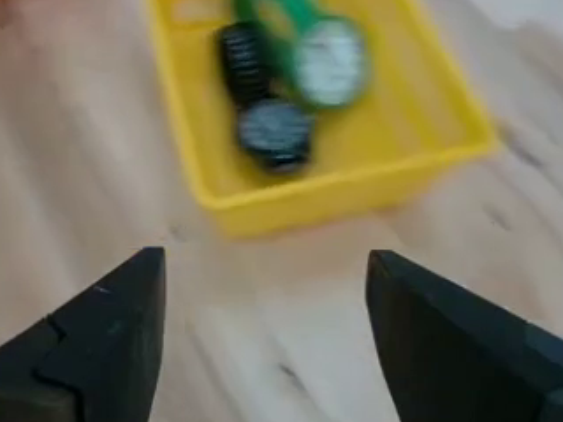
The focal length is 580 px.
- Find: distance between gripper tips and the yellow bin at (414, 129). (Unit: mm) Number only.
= 167
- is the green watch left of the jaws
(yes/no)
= No.
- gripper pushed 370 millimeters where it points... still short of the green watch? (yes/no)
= No.
